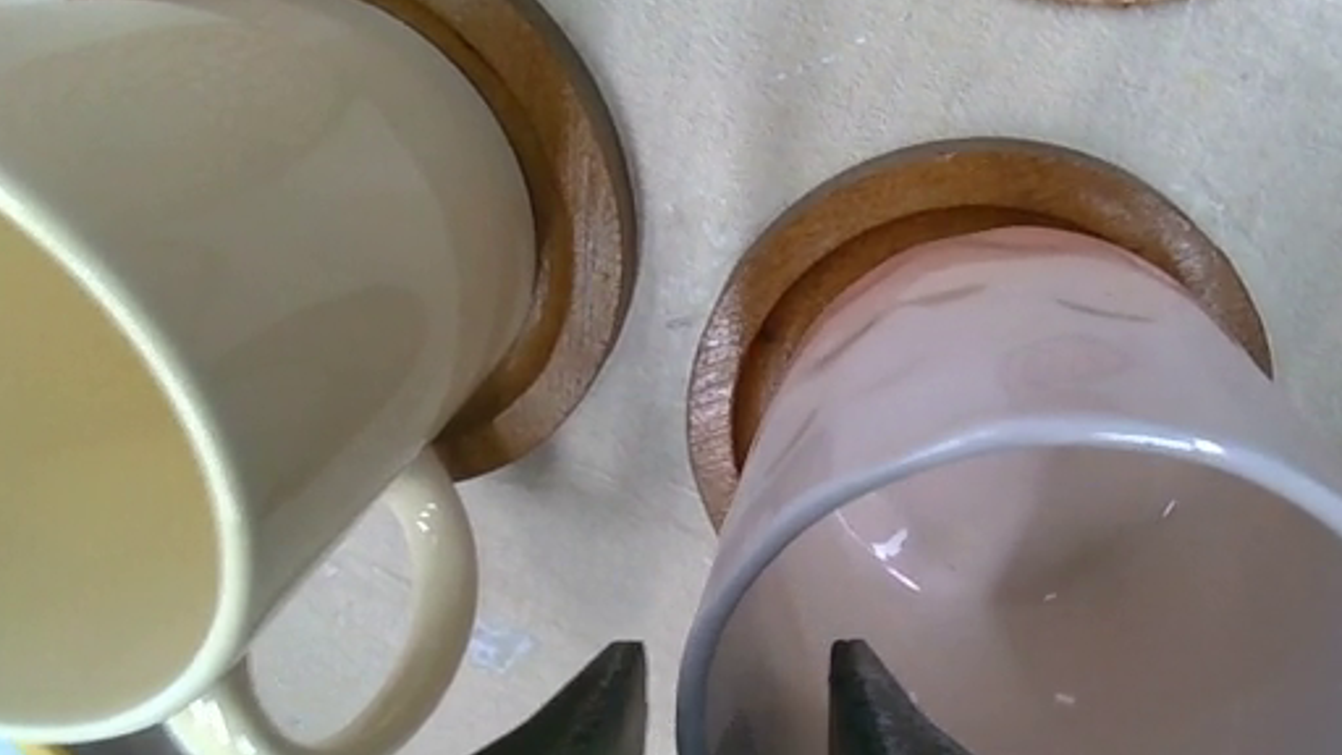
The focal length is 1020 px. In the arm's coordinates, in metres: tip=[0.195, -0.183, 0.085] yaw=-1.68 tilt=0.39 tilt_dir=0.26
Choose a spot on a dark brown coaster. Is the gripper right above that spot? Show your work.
Dark brown coaster: pixel (934, 192)
Where the gripper would land: (737, 662)
Error right in the image ≈ 0.023 m
Error up in the image ≈ 0.056 m
Image right, in the arm's axes = (cos(yaw), sin(yaw)) = (cos(-1.68), sin(-1.68)) = (-0.109, -0.994)
Image up, in the arm's axes = (-sin(yaw), cos(yaw)) = (0.994, -0.109)
Move = error right × image right + error up × image up = 0.023 × (-0.109, -0.994) + 0.056 × (0.994, -0.109) = (0.053, -0.029) m
Goal = tip + move = (0.195, -0.183) + (0.053, -0.029) = (0.248, -0.212) m
Distance to move = √(0.053² + (-0.029)²) = 0.060 m
Lined up (within 0.02 m)? 0.060 ≥ 0.02, so no
